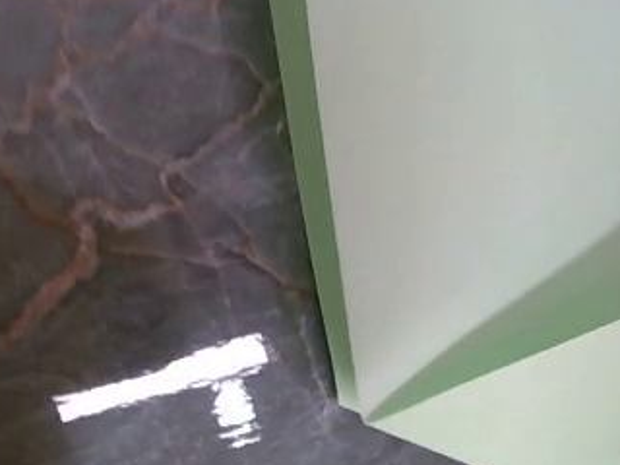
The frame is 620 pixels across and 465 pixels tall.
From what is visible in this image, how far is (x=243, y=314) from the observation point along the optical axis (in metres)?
0.11

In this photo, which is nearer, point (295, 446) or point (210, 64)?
point (210, 64)

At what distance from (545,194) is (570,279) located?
0.02 meters

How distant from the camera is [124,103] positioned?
92 mm

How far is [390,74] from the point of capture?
4.57 inches

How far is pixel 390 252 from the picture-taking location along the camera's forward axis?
0.12 meters

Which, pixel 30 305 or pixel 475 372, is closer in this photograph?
pixel 30 305

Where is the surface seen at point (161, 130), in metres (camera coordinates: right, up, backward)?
(-0.018, 0.013, -0.096)

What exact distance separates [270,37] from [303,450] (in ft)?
0.21

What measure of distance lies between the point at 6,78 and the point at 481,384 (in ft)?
0.34

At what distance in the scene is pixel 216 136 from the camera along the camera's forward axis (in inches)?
3.95

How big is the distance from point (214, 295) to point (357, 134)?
0.03m

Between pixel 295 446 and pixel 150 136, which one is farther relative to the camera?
pixel 295 446

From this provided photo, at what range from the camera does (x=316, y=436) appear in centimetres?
12.5

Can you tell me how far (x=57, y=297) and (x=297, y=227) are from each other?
36 millimetres

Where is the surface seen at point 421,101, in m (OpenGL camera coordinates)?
(0.018, 0.021, -0.121)

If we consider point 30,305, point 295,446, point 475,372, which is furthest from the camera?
point 475,372

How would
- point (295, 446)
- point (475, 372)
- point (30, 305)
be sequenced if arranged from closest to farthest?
point (30, 305) < point (295, 446) < point (475, 372)

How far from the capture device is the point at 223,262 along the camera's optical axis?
0.347 feet

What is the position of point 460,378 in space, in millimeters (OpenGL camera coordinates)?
(28, -28, -142)

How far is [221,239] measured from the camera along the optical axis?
0.10 meters

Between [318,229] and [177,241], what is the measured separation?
23 millimetres

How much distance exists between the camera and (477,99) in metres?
0.13
